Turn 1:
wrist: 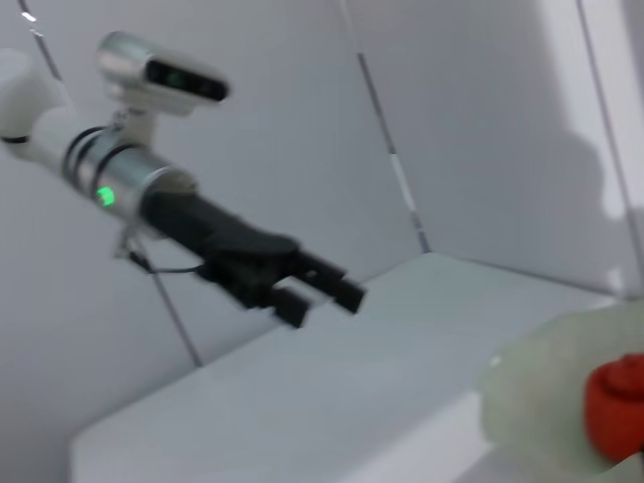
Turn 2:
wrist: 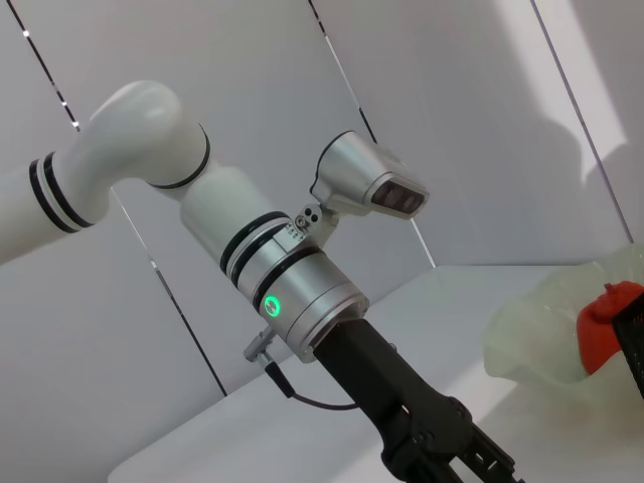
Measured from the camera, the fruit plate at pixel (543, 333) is fifty-six centimetres away.
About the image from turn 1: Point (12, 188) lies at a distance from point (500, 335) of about sixty-two centimetres.
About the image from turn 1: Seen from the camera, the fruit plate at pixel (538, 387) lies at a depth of fifty-two centimetres.
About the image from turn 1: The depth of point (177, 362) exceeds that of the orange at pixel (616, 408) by forty-eight centimetres.
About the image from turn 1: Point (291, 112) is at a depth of eighty-nine centimetres.
